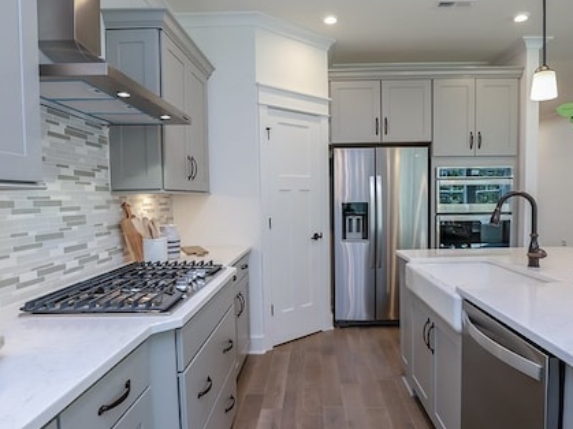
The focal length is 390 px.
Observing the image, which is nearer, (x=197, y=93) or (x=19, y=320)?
(x=19, y=320)

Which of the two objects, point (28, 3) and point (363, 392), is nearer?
point (28, 3)

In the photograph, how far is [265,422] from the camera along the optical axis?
2.25 metres

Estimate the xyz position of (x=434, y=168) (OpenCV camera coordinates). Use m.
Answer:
(1.52, -0.47, 3.95)

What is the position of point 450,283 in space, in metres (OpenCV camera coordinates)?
(0.77, 0.32, 1.79)

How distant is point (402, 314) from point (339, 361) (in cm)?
79

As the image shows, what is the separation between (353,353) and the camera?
321 cm

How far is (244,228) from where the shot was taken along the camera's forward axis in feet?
10.8

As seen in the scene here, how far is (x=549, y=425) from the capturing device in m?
1.00

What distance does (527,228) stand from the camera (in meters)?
3.90

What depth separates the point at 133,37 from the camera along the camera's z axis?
2186 mm

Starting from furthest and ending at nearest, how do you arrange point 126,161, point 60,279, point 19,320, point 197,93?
point 197,93 > point 126,161 > point 60,279 > point 19,320

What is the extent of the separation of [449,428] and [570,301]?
82 cm

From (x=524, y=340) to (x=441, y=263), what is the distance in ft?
4.18

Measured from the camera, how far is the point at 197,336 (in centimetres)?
152

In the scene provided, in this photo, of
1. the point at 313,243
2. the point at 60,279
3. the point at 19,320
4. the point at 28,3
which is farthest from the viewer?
the point at 313,243

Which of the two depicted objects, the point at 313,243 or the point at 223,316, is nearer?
the point at 223,316

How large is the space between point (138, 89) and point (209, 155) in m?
1.73

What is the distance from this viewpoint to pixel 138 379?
46.8 inches

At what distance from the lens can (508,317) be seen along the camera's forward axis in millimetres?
1206

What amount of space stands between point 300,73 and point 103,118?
1975 millimetres

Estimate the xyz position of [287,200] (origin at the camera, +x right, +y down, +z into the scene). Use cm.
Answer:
(2, -12, 348)

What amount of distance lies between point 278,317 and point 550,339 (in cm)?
258
